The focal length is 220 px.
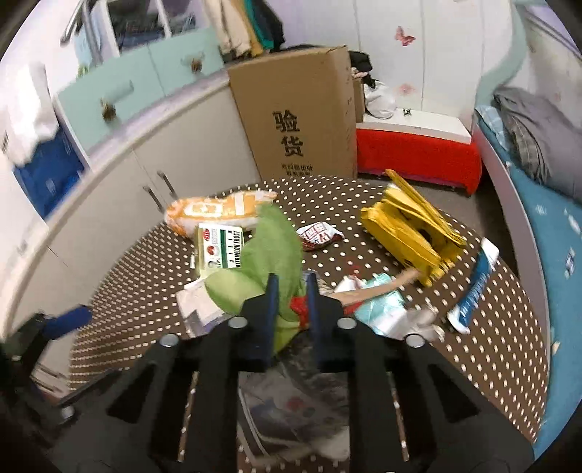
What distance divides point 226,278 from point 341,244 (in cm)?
13.2

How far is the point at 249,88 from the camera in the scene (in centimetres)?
77.8

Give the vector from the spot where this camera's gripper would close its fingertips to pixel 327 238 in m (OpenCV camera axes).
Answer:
(0.031, -0.023, 0.075)

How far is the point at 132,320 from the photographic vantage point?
0.631ft

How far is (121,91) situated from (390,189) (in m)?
0.810

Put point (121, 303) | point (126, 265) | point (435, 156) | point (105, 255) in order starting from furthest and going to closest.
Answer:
point (435, 156) → point (105, 255) → point (126, 265) → point (121, 303)

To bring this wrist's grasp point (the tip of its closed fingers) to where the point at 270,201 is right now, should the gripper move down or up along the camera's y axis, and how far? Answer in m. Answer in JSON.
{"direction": "up", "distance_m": 0.062}

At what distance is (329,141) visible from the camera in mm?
866

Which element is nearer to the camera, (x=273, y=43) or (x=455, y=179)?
(x=273, y=43)

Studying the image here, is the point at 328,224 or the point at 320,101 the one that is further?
the point at 320,101

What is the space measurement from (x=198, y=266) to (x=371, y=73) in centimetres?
147.2

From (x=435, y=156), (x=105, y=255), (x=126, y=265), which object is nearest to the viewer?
(x=126, y=265)

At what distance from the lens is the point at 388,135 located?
1.060 meters

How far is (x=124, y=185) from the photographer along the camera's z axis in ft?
1.684

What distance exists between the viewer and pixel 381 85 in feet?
3.441

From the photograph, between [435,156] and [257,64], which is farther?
[435,156]

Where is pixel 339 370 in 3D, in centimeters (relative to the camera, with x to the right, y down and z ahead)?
(1.6, 4.9, 6.3)

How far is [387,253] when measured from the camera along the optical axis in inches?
7.79

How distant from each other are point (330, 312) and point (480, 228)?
134.2 centimetres

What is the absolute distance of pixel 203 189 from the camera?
82.8cm

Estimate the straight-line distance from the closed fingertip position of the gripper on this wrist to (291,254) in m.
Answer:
0.021

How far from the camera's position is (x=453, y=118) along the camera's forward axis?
1045mm

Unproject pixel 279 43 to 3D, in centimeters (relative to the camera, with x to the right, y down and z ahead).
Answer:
(-7.2, -95.6, 89.9)

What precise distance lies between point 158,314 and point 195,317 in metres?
0.104

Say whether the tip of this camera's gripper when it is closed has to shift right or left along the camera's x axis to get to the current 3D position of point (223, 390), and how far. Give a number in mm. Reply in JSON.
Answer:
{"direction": "left", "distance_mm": 20}

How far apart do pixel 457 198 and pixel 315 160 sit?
3.068 ft

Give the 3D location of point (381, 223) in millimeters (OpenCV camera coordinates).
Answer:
(74, -1, 177)
